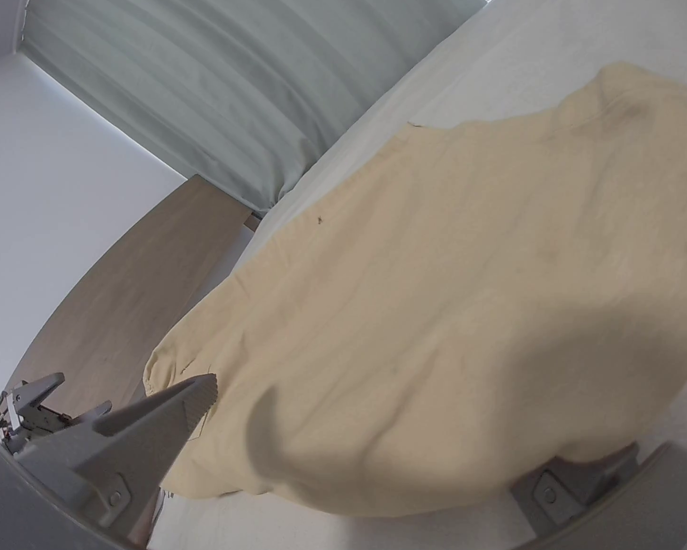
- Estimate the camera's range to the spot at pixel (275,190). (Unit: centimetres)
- 118.3 cm
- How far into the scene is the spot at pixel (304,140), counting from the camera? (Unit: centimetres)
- 97.1 cm
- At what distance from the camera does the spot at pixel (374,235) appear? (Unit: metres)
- 0.159 m
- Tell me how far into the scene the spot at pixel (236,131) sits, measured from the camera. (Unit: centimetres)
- 97.7 cm
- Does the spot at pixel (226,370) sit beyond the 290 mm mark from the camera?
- No
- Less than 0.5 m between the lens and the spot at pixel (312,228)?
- Yes
